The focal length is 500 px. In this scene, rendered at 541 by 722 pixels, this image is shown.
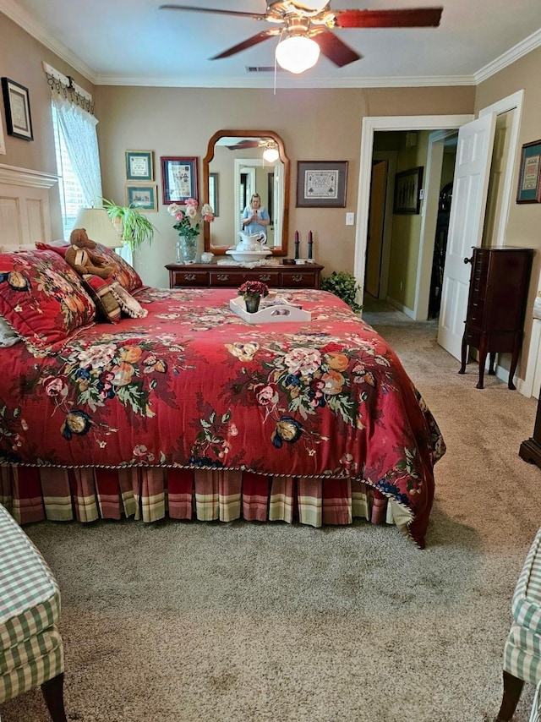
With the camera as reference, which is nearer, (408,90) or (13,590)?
(13,590)

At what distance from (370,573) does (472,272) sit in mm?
2946

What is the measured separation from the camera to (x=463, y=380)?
13.3ft

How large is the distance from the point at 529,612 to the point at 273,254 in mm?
4244

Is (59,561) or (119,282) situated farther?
(119,282)

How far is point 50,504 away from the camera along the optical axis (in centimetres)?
205

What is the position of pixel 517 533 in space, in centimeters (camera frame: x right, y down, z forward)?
(101, 70, 205)

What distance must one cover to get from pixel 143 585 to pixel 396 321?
5.11 metres

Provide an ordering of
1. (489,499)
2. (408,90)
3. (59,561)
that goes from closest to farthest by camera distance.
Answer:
(59,561)
(489,499)
(408,90)

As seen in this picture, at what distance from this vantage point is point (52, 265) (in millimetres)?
2221

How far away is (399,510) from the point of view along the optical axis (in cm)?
189

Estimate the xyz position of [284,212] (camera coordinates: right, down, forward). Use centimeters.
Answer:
(14, -144, 490)

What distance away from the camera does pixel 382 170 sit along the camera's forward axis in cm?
772

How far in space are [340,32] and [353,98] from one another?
4.47 feet

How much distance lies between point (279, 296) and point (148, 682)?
224 cm

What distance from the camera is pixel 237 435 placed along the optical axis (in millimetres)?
1892

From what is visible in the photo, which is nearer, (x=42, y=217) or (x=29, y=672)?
(x=29, y=672)

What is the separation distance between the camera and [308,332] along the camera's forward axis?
7.24ft

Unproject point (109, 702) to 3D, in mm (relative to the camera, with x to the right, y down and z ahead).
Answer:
(-421, 893, 1314)

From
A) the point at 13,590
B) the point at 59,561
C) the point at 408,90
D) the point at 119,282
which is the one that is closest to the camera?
the point at 13,590

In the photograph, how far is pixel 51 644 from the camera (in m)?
1.14

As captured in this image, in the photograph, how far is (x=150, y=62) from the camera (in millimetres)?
4148

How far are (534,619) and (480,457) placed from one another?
68.1 inches
